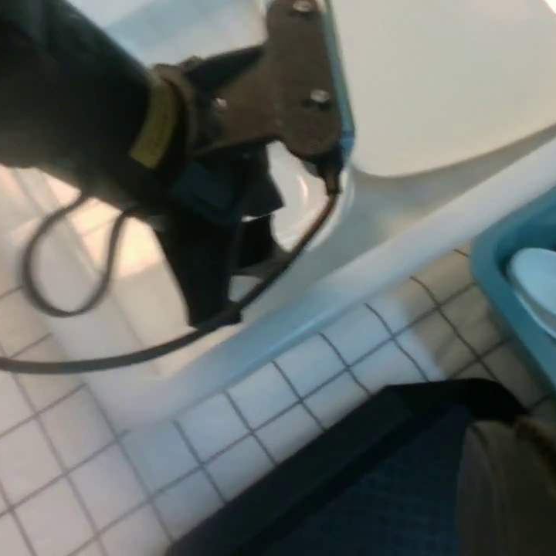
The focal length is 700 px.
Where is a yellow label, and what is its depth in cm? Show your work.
Location: (151, 145)
Edge pixels: (144, 165), (169, 84)
Apparent size = √((169 - 144)² + (165 - 84)²) = 85 px
Real size ≈ 3.6 cm
Depth = focal length · real size / apparent size = 700 · 3.6 / 85 = 29.6 cm
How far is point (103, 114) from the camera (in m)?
0.255
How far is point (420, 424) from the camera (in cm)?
45.7
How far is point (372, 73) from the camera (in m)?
0.560
